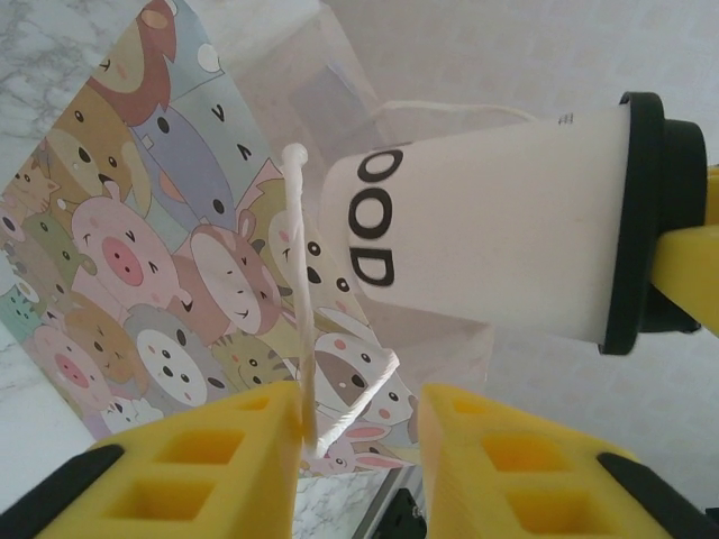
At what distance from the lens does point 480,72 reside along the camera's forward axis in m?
0.582

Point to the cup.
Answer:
[483, 236]

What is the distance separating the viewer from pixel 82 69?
1.344 feet

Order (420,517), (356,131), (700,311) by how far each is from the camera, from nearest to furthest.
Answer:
(700,311) < (356,131) < (420,517)

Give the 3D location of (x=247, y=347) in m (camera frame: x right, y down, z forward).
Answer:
(-0.052, 0.038, 0.207)

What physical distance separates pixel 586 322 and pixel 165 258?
0.173 metres

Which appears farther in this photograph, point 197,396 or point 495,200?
point 197,396

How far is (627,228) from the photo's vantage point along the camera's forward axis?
0.386 ft

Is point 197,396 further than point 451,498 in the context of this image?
Yes

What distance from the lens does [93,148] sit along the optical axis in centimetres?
18.7

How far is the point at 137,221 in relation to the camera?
197 mm

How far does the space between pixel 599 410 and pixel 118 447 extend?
2.392 ft

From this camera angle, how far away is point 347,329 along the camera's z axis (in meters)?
0.170

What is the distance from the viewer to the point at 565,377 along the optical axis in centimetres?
65.6

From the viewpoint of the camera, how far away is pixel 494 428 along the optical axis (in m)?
0.070

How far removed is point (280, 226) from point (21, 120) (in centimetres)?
32.4

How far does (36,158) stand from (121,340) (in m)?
0.102

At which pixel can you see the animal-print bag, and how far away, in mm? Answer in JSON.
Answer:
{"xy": [147, 258], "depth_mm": 206}

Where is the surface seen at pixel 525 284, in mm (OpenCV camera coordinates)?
(52, 5, 136)
